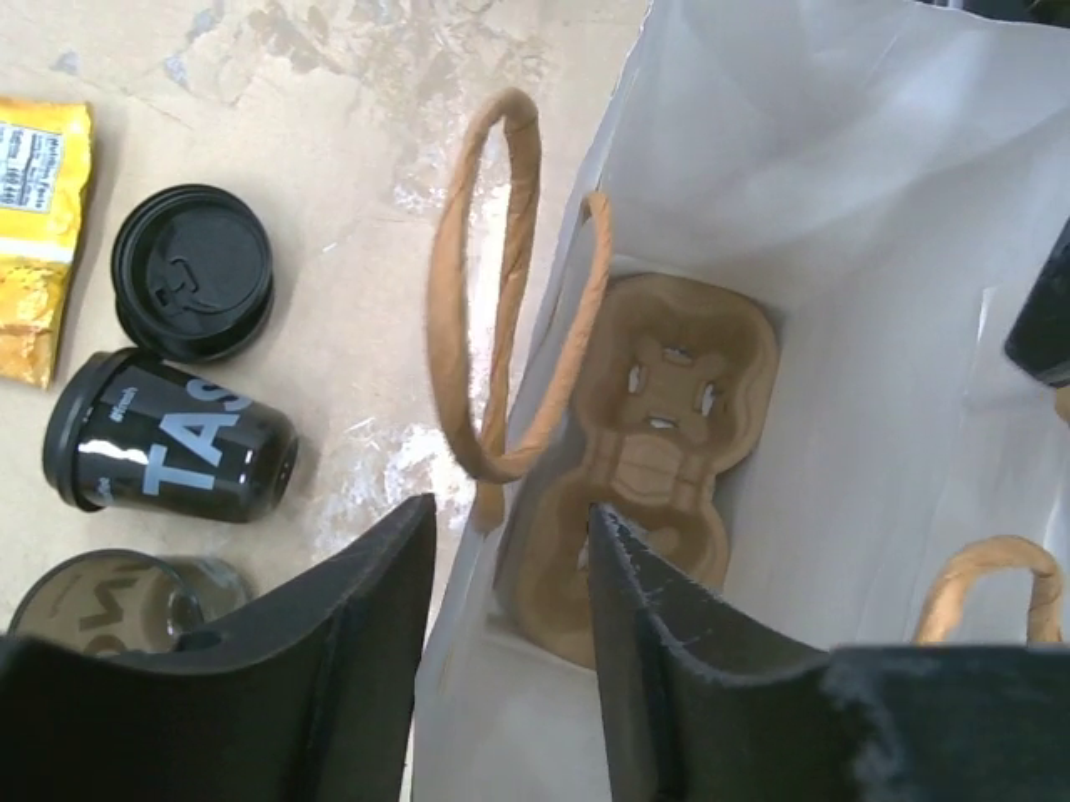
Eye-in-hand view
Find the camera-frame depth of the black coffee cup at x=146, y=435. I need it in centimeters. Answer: 31.8 cm.
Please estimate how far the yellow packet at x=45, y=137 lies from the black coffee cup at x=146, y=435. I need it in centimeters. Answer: 21.5 cm.
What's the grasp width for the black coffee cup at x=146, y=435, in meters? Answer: 0.070 m.
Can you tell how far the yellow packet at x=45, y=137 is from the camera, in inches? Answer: 15.2 in.
